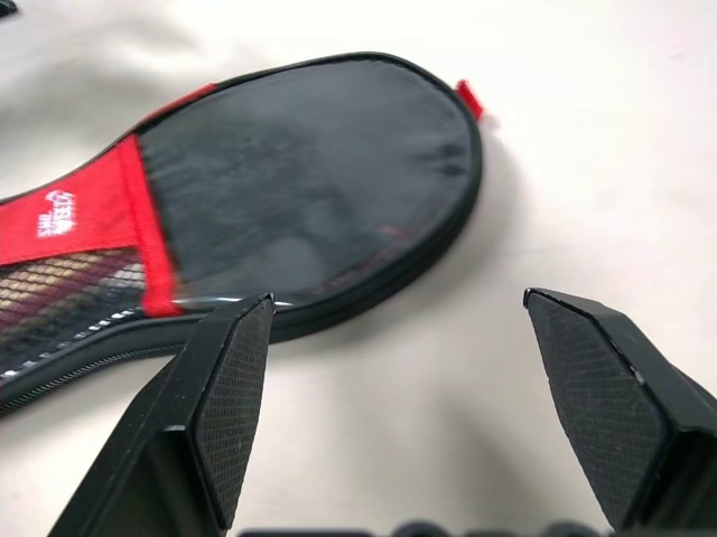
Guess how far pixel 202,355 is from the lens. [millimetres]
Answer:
70 millimetres.
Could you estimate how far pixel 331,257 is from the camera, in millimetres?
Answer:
170 millimetres.
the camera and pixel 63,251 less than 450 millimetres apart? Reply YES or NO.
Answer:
YES.
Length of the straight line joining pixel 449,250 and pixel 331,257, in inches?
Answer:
2.1 inches.
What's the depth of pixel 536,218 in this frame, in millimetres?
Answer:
195 millimetres.
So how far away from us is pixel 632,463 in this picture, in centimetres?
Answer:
6.5 centimetres.
